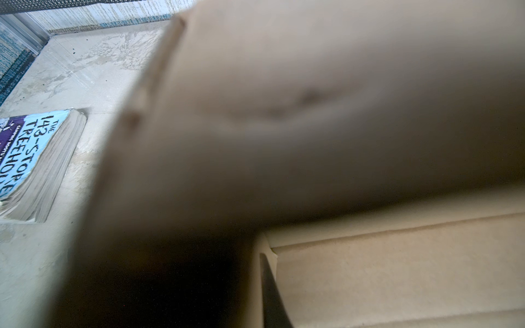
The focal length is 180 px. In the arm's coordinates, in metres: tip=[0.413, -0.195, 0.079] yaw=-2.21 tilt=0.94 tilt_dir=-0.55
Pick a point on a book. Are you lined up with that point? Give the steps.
Book: pixel (39, 138)
Where the gripper would land if it went straight down: (260, 262)
Error right in the picture ≈ -0.255 m
Error up in the picture ≈ 0.123 m
Picture right, in the arm's axes = (cos(yaw), sin(yaw)) = (cos(-2.21), sin(-2.21)) = (-0.597, -0.803)
Picture up, in the arm's axes = (-sin(yaw), cos(yaw)) = (0.803, -0.597)
Move = error right × picture right + error up × picture up = -0.255 × (-0.597, -0.803) + 0.123 × (0.803, -0.597) = (0.251, 0.131) m
Target = tip + move = (0.413, -0.195) + (0.251, 0.131) = (0.664, -0.064) m
Length of the move = √(0.251² + 0.131²) = 0.283 m
Lined up (within 0.02 m)? 0.283 ≥ 0.02, so no
